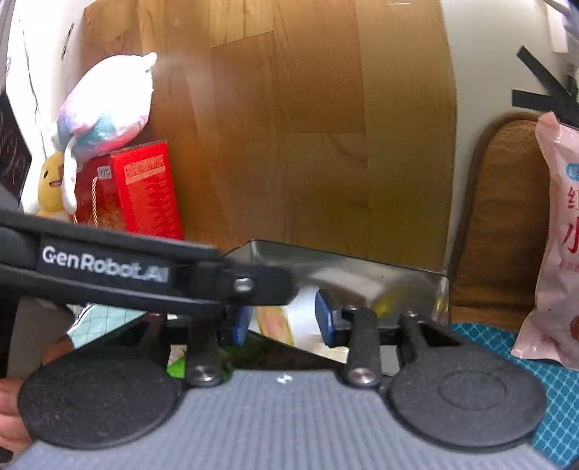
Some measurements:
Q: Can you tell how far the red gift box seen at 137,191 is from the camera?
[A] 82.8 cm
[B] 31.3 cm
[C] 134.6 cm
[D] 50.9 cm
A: B
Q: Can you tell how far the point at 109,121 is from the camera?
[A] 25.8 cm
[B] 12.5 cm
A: A
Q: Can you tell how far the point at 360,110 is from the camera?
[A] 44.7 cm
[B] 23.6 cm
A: B
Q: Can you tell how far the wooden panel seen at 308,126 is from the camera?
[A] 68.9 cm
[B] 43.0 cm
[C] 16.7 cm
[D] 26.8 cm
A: D
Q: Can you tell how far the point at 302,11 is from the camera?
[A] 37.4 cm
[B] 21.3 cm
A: B
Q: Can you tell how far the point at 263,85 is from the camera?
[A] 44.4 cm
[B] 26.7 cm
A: B
